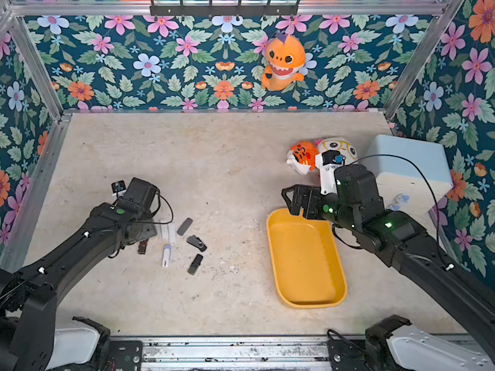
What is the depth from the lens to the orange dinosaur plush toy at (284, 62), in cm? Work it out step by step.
True size ≈ 10.9 cm
Edges: (265, 60), (304, 63)
Size in the image = √((304 - 265)² + (63 - 60)²) = 39 px
Focal length ≈ 350 px
Distance = focal length · true size / size in the image = 350 · 10.9 / 39 = 97.8 cm
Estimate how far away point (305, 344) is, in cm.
78.0
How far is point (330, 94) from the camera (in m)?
1.219
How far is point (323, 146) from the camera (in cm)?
104.7
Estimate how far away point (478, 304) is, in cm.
45.2
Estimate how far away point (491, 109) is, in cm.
83.7
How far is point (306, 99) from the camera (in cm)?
123.6
